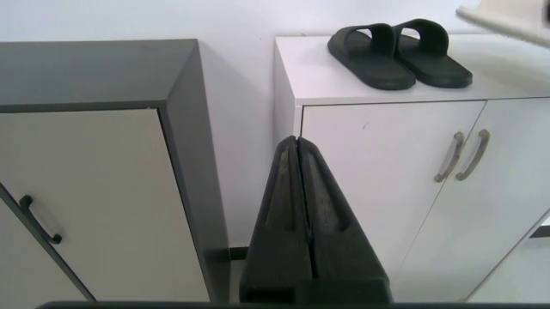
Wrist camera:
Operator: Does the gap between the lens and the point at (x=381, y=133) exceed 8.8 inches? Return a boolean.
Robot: true
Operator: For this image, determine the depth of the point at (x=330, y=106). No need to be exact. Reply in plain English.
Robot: I'd estimate 13 inches.
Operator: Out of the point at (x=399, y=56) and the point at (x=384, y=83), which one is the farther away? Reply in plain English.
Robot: The farther one is the point at (x=399, y=56).
